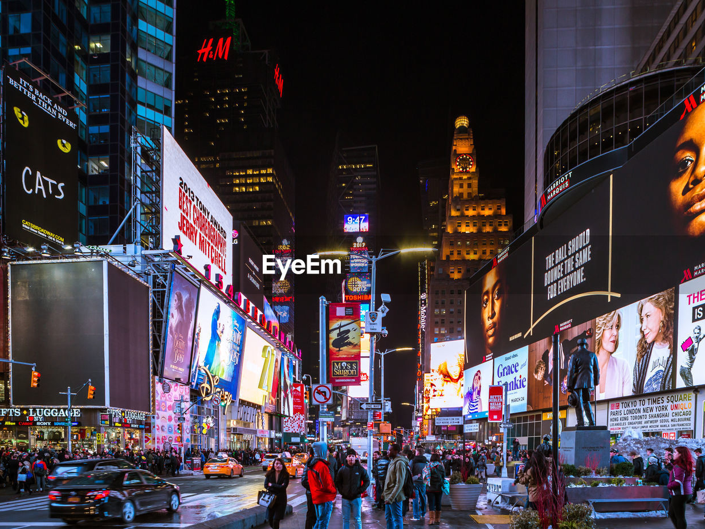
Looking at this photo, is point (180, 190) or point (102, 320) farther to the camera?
point (180, 190)

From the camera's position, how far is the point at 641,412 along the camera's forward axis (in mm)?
42836

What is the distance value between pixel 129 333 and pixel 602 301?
3453cm

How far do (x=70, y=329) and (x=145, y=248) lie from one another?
12481 millimetres

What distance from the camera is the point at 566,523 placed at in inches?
354

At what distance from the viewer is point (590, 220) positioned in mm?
51211

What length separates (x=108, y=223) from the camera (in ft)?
259

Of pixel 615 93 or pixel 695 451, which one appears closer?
pixel 695 451

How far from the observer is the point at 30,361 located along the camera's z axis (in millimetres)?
47165

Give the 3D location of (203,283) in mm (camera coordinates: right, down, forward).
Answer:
(-14069, 1752, 64006)

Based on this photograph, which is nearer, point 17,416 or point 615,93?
point 17,416

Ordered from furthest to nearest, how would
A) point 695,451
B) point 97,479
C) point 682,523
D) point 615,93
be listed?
1. point 615,93
2. point 695,451
3. point 97,479
4. point 682,523

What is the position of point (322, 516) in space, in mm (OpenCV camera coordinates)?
(-566, 4808, 12930)

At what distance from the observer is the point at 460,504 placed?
68.3ft

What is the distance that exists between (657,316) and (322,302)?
945 inches

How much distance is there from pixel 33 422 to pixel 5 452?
413 inches

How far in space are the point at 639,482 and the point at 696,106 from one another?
26.8 meters

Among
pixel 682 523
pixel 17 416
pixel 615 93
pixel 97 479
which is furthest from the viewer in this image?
pixel 615 93

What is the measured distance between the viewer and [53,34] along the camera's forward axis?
2907 inches

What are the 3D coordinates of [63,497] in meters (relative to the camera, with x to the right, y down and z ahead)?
(-7.00, 5.64, 16.39)

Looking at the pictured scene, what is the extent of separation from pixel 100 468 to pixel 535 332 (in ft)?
171

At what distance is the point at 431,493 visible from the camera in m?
17.0

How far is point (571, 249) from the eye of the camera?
5499 centimetres
